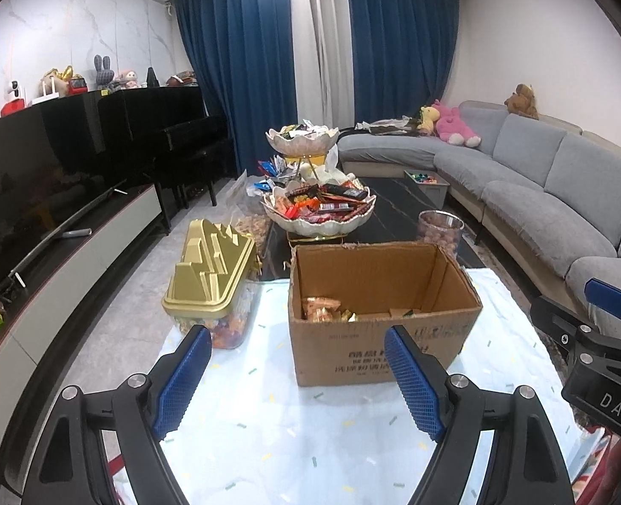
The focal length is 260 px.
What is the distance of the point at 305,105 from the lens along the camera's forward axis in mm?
2297

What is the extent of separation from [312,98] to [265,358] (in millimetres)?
2518

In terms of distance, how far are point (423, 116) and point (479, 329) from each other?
97.76 inches

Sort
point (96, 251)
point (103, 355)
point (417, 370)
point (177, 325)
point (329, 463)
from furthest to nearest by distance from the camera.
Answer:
1. point (96, 251)
2. point (103, 355)
3. point (177, 325)
4. point (329, 463)
5. point (417, 370)

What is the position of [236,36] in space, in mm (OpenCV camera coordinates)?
(-703, -2178, 1885)

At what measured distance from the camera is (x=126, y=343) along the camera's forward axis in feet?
2.888

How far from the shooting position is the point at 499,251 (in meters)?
1.245

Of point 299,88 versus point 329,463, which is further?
point 299,88

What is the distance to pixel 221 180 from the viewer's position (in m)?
2.551

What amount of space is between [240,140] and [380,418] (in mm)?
2708

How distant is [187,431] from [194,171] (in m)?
1.978

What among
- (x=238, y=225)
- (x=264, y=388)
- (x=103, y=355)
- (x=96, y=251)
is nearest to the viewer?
(x=264, y=388)

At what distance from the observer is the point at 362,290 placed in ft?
1.398

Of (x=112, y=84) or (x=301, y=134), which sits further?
(x=112, y=84)

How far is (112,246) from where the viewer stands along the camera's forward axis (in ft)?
3.576

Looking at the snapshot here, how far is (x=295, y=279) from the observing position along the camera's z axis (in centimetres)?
36.1

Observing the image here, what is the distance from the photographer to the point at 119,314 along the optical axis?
1.025m

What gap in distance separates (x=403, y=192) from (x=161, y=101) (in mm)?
1984

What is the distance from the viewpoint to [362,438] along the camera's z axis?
0.900 feet

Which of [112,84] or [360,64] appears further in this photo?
[360,64]

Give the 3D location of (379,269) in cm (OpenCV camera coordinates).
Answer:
(10.8, 2.6, 40.3)

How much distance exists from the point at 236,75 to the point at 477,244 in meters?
2.567

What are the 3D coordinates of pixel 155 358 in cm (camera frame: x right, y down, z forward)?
(-60.5, 41.3, 83.3)
